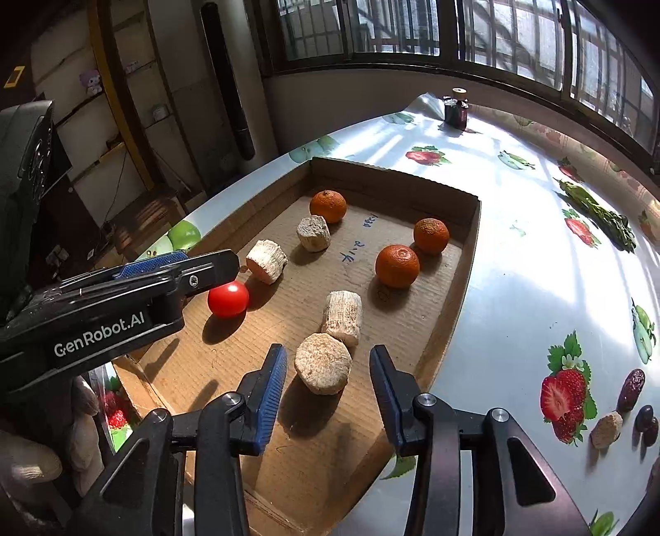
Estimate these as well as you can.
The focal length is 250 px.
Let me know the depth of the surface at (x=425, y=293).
Around 18.3 cm
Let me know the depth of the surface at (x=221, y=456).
Around 5.1 cm
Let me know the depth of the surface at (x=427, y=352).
Around 14.9 cm
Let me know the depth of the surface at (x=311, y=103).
Around 137.2 cm
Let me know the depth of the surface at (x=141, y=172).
Around 132.2 cm
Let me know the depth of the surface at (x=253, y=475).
Around 11.7 cm
